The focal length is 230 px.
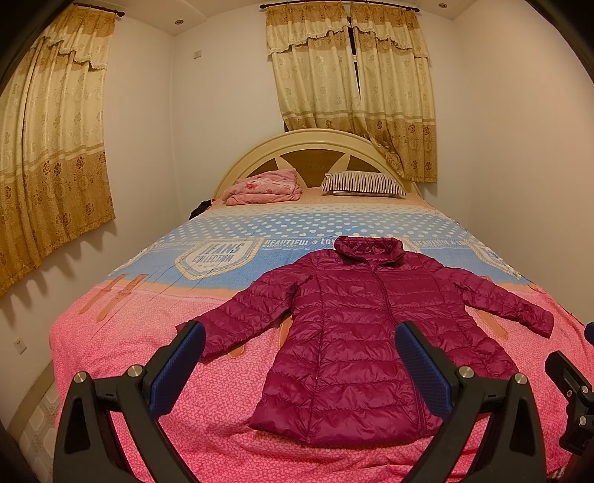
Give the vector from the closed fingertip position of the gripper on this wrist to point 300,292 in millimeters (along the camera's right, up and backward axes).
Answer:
(3, -51, -394)

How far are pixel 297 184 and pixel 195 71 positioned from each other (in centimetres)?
171.3

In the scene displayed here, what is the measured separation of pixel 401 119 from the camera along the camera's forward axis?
156.1 cm

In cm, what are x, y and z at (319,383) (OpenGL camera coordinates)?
(3.1, -19.6, -31.1)

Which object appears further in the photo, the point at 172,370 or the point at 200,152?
the point at 200,152

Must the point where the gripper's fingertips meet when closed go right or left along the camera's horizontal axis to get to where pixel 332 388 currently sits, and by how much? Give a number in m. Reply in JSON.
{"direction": "right", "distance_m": 0.050}

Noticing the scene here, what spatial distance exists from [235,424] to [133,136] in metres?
2.158

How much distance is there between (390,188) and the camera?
153.6cm

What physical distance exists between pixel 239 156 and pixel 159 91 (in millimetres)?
1205

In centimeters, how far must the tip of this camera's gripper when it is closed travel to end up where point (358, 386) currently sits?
24.5

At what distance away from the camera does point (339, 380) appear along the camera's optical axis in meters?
0.310

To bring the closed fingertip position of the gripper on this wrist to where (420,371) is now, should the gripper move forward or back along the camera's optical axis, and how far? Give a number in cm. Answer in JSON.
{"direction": "back", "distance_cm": 5.4}

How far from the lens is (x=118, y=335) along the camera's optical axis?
1.295 feet

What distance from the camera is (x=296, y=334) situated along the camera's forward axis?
40.7 centimetres

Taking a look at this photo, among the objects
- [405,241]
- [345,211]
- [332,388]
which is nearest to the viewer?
[332,388]

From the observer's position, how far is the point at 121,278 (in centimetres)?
65.8

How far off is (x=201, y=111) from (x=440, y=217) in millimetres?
2274

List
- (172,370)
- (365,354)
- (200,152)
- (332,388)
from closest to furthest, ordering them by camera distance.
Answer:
(172,370) < (332,388) < (365,354) < (200,152)

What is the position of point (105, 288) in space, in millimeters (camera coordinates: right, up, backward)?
(-689, -116, -592)

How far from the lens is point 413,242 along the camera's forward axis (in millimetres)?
820

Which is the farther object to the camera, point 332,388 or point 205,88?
point 205,88

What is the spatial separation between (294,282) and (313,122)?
172.3 centimetres

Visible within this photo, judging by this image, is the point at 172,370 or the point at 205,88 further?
the point at 205,88

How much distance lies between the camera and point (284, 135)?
1.800 meters

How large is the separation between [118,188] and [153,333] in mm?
1602

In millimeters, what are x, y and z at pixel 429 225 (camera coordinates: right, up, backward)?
(647, 149, -995)

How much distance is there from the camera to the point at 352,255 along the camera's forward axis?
0.628 meters
